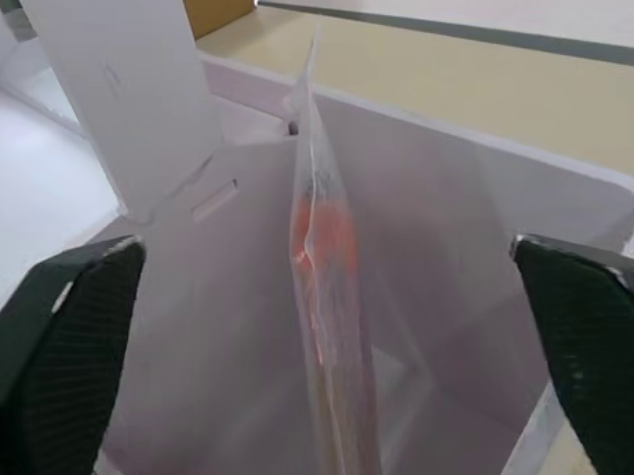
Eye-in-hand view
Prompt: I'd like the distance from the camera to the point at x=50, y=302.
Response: approximately 68mm

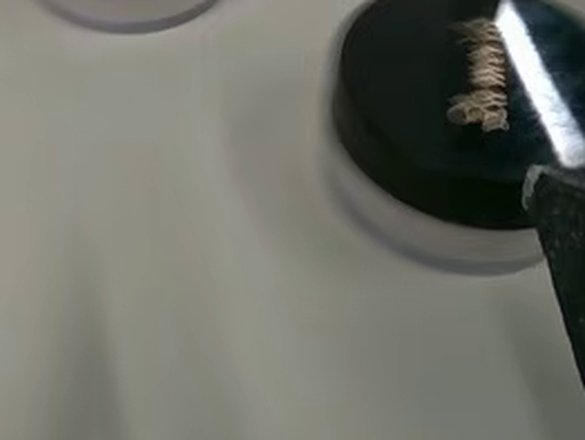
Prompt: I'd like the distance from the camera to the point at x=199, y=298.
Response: approximately 156mm

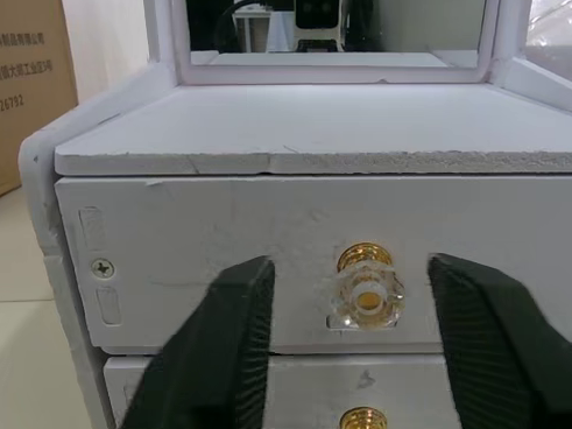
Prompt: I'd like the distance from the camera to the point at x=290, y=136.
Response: approximately 123mm

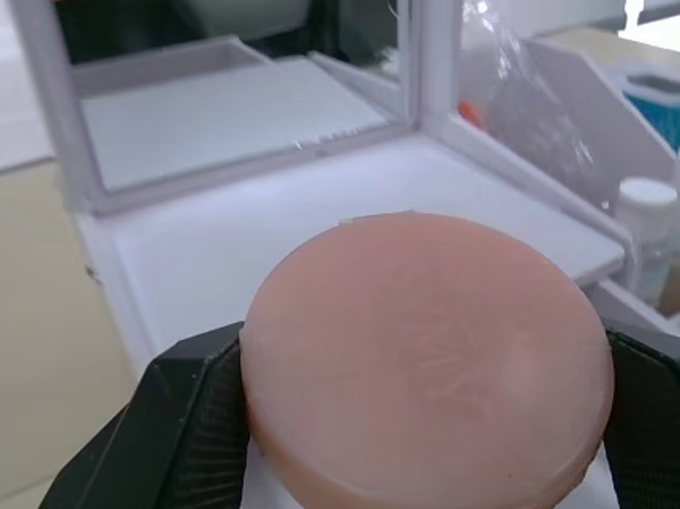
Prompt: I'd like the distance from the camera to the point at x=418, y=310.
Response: approximately 93mm

